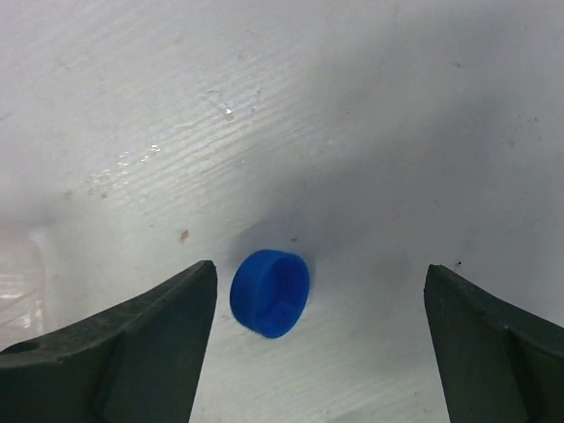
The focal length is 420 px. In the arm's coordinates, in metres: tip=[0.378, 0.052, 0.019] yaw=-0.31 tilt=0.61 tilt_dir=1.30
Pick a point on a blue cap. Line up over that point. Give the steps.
Blue cap: pixel (272, 280)
Where the gripper would land: (321, 257)
Error right in the picture ≈ -0.018 m
Error up in the picture ≈ -0.005 m
Picture right, in the arm's axes = (cos(yaw), sin(yaw)) = (cos(-0.31), sin(-0.31)) = (0.952, -0.305)
Picture up, in the arm's axes = (-sin(yaw), cos(yaw)) = (0.305, 0.952)
Move = error right × picture right + error up × picture up = -0.018 × (0.952, -0.305) + (-0.005) × (0.305, 0.952) = (-0.019, 0.001) m
New position = tip + move = (0.378, 0.052) + (-0.019, 0.001) = (0.359, 0.053) m
Length of the move = √((-0.019)² + 0.001²) = 0.019 m
Already lined up (within 0.02 m)? 0.019 < 0.02, so yes
